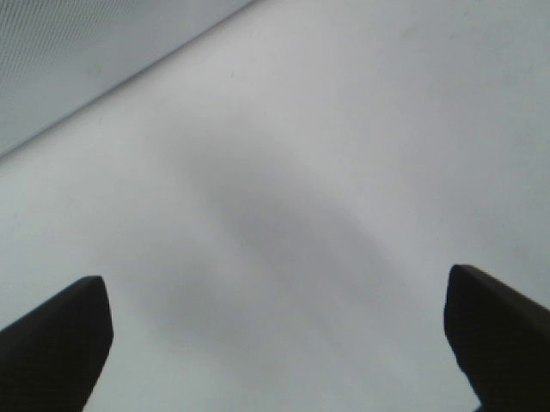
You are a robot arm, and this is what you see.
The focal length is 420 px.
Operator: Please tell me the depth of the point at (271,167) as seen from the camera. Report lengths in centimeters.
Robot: about 29.8cm
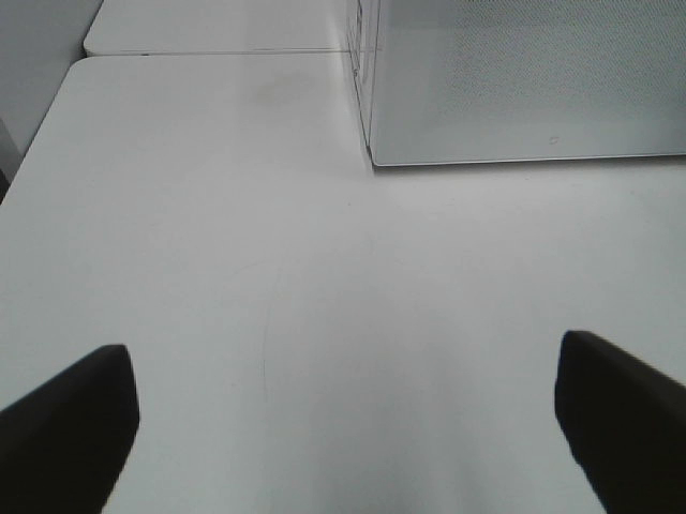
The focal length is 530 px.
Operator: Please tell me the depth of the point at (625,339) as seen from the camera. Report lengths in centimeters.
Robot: about 41.3cm
